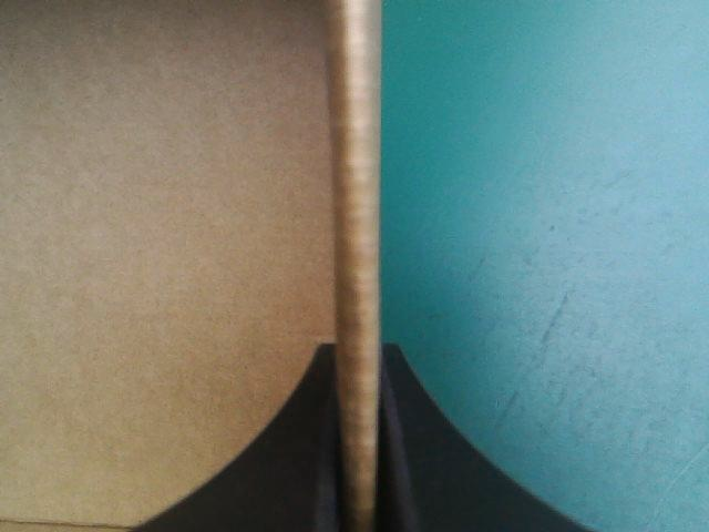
From the lens, pixel <476, 388> is about 11 inches away.
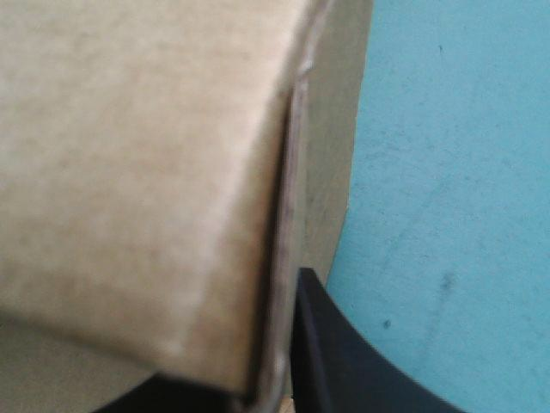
From the lens, pixel <541, 45> is about 10 inches away.
